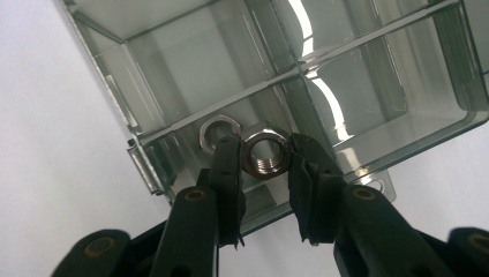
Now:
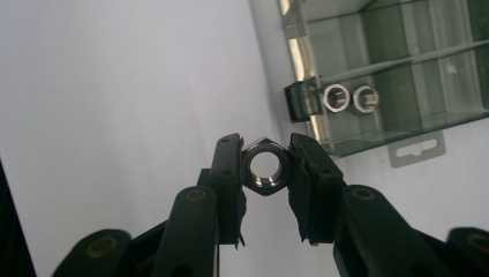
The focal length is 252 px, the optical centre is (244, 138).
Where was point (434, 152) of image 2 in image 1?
hidden
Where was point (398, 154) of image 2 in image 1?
hidden
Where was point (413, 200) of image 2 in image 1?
hidden
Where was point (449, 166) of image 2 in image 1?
[426, 186]
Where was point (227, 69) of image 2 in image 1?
[60, 126]
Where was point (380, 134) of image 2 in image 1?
hidden
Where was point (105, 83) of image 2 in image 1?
out of view
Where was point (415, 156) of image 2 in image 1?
hidden
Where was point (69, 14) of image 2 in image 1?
out of view
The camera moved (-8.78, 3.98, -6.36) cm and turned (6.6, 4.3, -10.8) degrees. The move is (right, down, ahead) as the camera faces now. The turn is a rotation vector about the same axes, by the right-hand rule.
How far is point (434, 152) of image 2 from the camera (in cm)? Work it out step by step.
In image 1: hidden, so can't triangulate
Depth ≈ 17.2 cm
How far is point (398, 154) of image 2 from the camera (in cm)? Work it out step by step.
In image 1: hidden, so can't triangulate
Depth ≈ 16.9 cm
